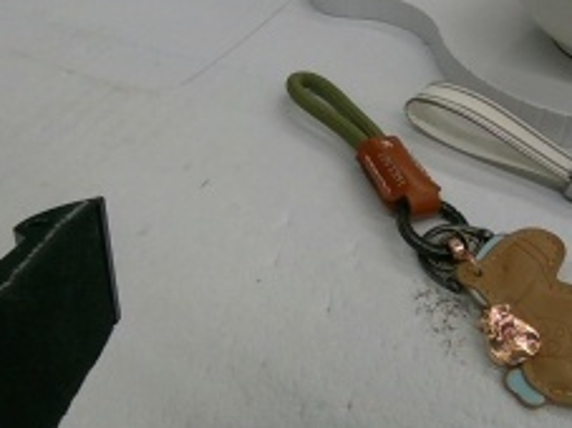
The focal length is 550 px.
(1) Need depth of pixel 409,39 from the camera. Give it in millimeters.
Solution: ~294mm
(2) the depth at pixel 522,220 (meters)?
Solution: ~0.199m
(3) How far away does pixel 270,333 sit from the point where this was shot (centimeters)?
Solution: ~17.7cm
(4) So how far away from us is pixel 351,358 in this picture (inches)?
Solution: ~6.6in
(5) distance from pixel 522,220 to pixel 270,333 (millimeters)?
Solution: ~101mm
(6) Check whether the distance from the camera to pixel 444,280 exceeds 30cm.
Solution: no
